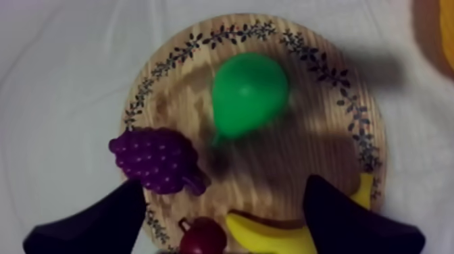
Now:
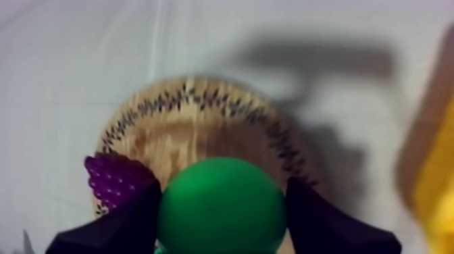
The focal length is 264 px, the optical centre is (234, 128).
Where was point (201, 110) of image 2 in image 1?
[213, 48]
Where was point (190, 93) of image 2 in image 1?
[199, 38]
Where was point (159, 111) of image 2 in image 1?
[173, 67]
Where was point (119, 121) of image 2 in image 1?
[136, 95]
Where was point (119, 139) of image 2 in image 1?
[140, 112]
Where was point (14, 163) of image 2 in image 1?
[43, 195]
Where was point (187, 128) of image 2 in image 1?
[204, 72]
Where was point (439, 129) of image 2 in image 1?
out of view
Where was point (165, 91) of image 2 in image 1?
[175, 47]
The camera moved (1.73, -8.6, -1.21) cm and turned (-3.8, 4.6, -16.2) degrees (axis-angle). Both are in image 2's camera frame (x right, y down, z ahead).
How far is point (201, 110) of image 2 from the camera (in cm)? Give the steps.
Same point in image 1: (213, 48)
Lens distortion: small
Corrected for the turn = (213, 48) rotated by (3.8, -4.6, 16.2) degrees = (217, 22)
Parallax in y = 22 - 110 = -88 px
Pixels from centre = 22 - 128 = -106 px
Depth = (focal length * move down - pixels from centre * move ahead) / parallax = (264 * (-8.6) - (-106) * (-1.21)) / (-88) = (-2270.4 - 128.26) / (-88) = -2398.66 / (-88) = 27.3 cm
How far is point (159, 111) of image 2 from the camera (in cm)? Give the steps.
Same point in image 1: (173, 67)
Lens distortion: small
Corrected for the turn = (173, 67) rotated by (3.8, -4.6, 16.2) degrees = (172, 29)
Parallax in y = 29 - 111 = -82 px
Pixels from centre = 29 - 128 = -99 px
Depth = (focal length * move down - pixels from centre * move ahead) / parallax = (264 * (-8.6) - (-99) * (-1.21)) / (-82) = (-2270.4 - 119.79) / (-82) = -2390.19 / (-82) = 29.1 cm
